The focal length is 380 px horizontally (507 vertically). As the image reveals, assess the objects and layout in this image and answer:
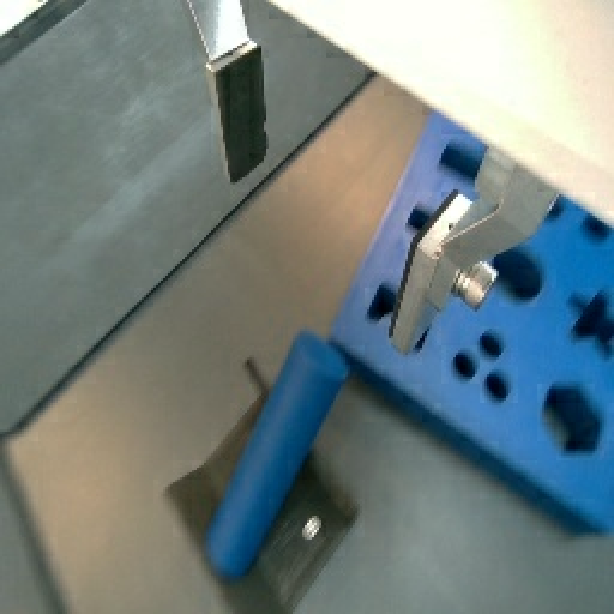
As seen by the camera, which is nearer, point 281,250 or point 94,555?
point 94,555

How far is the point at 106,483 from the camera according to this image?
35.1 centimetres

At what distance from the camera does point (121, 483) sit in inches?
13.76

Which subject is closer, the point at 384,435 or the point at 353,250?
the point at 384,435

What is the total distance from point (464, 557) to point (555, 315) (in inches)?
6.62

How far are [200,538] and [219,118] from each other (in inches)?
9.76

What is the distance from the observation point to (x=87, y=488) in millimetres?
351

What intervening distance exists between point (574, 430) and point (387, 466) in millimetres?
156

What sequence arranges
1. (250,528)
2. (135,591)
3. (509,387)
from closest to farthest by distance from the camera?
(250,528) → (509,387) → (135,591)

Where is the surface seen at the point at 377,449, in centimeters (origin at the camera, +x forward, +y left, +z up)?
(33.7, -7.0, -9.7)

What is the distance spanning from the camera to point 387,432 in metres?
0.34

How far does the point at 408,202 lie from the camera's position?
0.36m

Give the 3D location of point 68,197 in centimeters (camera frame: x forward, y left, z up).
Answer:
(36.8, 23.0, 8.1)

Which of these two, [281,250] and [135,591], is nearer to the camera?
[135,591]

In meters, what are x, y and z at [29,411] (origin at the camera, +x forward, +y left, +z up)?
(0.378, 0.276, -0.080)

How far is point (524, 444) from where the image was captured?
11.00 inches

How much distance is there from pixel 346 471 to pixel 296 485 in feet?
0.15

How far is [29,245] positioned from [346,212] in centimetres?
32.3

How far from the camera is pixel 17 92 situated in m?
0.34

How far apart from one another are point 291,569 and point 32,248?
0.33 m

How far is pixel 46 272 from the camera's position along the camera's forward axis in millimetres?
368

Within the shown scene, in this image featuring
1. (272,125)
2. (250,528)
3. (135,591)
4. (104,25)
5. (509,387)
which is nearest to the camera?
(250,528)

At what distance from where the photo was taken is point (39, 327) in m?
0.37
